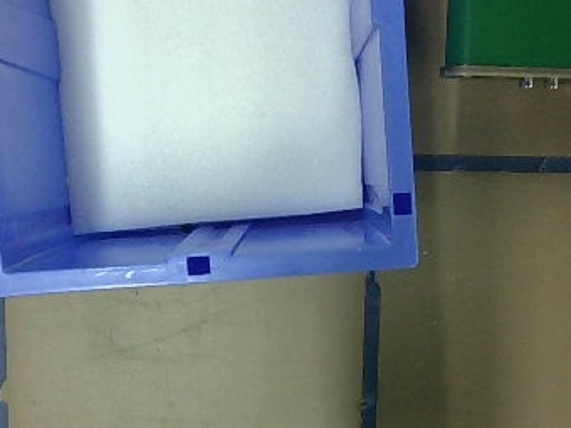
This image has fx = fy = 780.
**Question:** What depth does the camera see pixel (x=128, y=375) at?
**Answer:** around 0.505 metres

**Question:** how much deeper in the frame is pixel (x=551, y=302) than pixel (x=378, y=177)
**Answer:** around 0.098 metres

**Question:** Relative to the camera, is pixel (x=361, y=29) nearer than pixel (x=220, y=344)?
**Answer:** yes

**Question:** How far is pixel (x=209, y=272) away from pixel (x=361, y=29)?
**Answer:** around 0.156 metres

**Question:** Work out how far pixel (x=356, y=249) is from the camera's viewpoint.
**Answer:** around 0.356 metres

